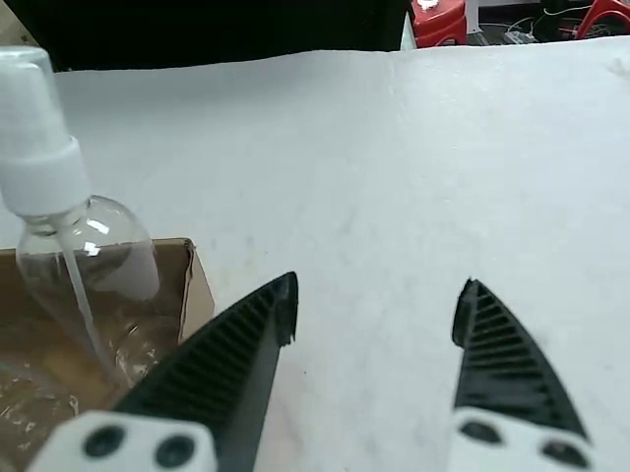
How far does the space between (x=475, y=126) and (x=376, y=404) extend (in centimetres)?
24.6

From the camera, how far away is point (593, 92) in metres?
0.388

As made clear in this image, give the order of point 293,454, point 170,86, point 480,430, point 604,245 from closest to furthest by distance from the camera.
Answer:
1. point 480,430
2. point 293,454
3. point 604,245
4. point 170,86

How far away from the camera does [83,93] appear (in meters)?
0.406

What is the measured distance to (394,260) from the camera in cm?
26.2

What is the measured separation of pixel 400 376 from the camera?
0.212 m

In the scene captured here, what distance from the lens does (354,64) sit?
43.6 centimetres

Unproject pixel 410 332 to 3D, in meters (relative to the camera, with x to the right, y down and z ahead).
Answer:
(0.045, 0.049, 0.228)

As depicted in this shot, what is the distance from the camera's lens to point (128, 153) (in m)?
0.340

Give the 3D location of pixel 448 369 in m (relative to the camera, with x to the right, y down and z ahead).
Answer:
(0.060, 0.064, 0.213)

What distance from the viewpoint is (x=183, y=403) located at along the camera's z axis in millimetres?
84

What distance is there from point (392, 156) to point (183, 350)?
263mm

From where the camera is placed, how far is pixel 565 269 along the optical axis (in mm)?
254

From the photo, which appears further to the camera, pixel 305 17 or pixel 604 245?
pixel 305 17

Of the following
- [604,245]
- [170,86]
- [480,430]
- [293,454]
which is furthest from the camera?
[170,86]

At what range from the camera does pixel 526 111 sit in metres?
0.370

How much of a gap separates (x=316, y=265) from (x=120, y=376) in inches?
4.55

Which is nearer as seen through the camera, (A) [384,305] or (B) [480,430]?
(B) [480,430]

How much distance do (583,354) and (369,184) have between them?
0.535ft

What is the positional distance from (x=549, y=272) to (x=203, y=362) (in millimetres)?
220

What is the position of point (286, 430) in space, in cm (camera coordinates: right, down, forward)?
(-1.6, 8.5, 19.6)

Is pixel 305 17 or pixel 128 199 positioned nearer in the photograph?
pixel 128 199

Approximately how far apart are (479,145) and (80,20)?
0.407 metres
